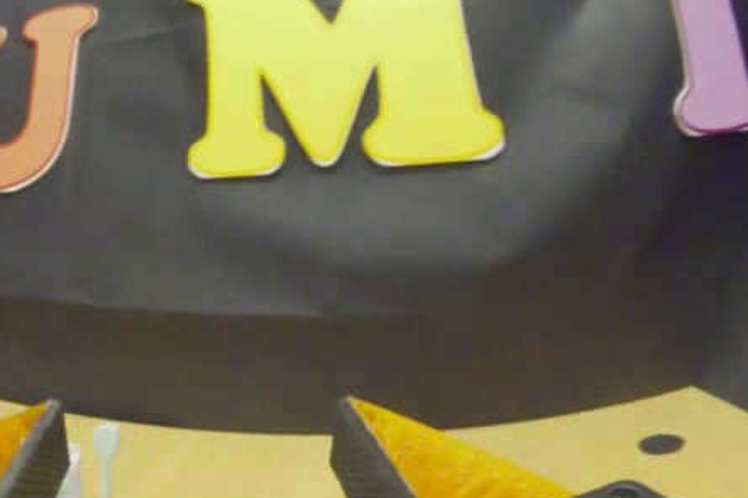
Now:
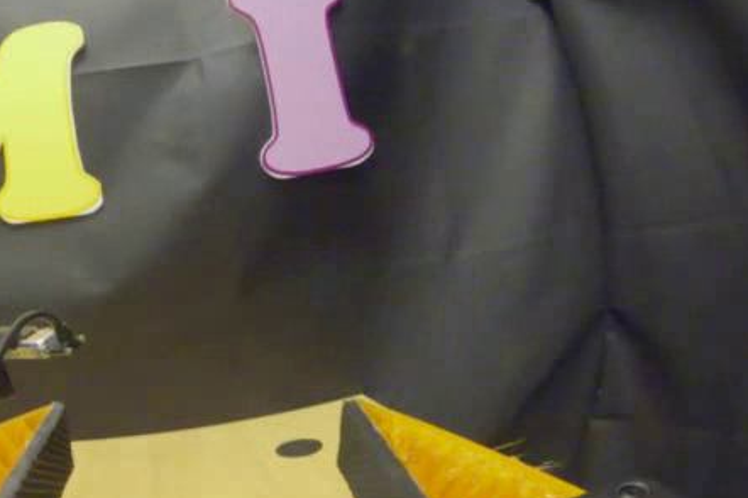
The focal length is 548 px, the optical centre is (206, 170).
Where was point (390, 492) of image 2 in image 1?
on the gripper
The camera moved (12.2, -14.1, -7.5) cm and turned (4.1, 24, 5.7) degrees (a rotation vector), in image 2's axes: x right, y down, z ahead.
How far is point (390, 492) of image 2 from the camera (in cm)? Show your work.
Same point in image 1: it moves with the camera, so can't triangulate
Depth by eye ≈ 9.5 cm
